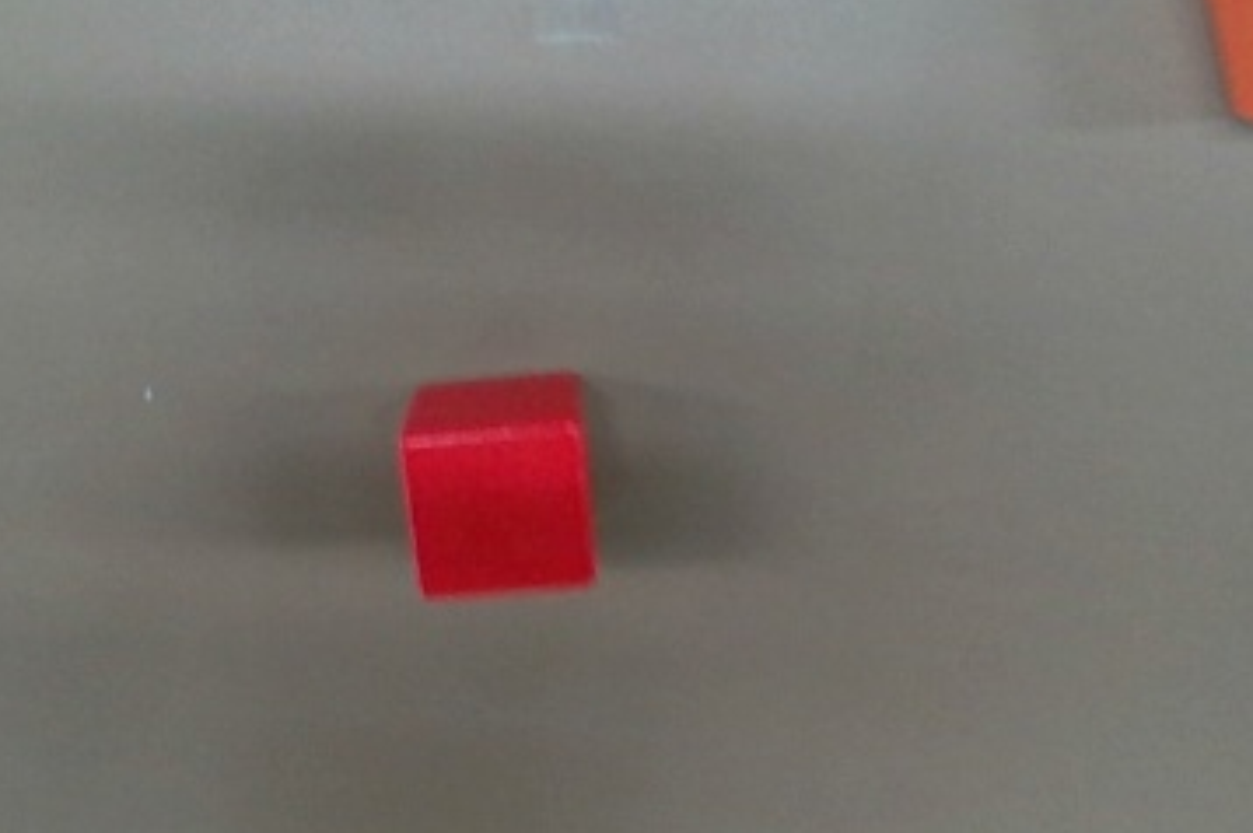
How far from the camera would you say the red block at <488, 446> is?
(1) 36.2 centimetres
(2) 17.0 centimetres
1
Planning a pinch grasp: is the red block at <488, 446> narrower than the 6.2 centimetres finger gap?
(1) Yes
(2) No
1
